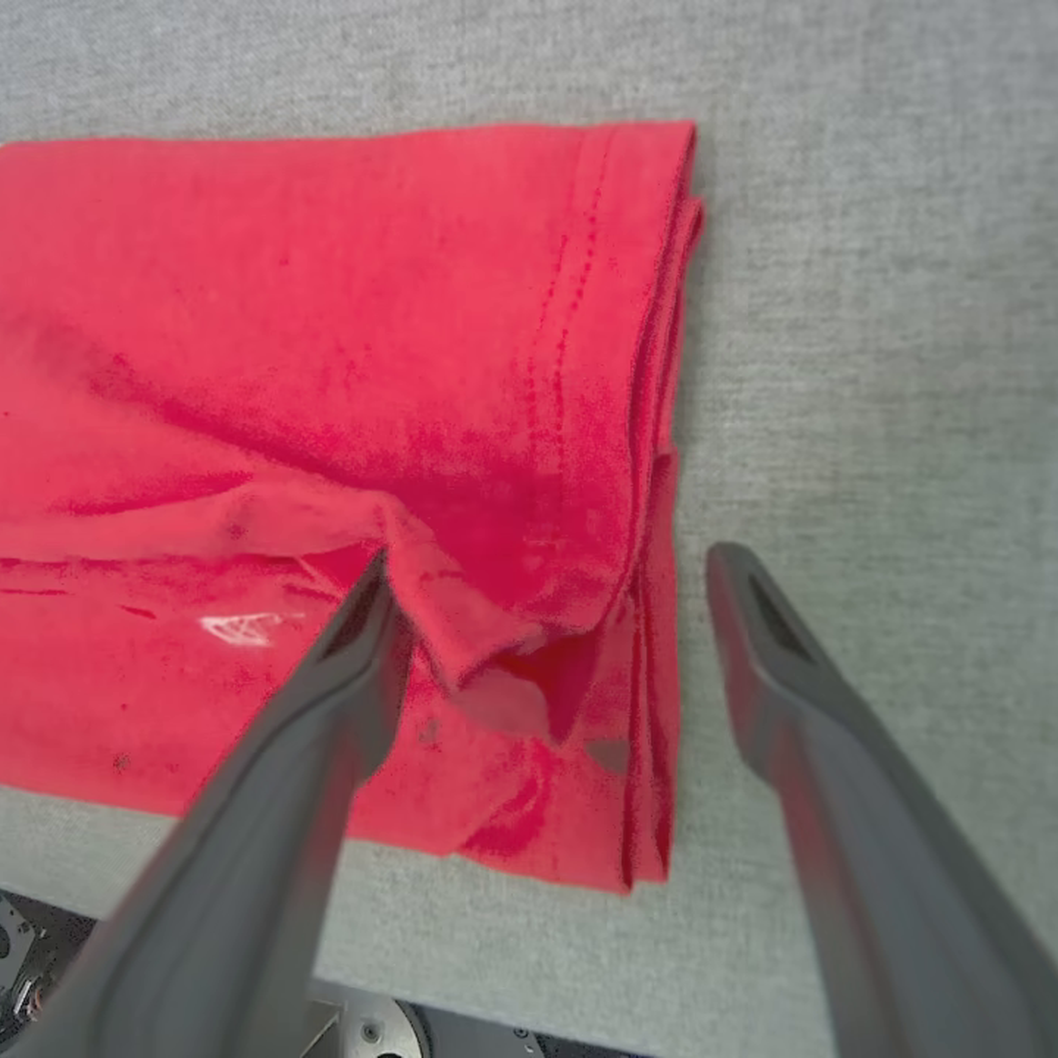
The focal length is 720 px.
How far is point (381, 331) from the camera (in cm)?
12.8
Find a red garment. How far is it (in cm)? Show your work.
Position in the image: (80, 384)
Opposite edges: (159, 143), (159, 810)
Apparent size = 810 - 143 = 667 px
Physical size ≈ 14.1 cm
Distance = focal length · physical size / apparent size = 720 · 14.1 / 667 = 15.2 cm
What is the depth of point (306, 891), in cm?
6.7
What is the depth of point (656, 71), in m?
0.121
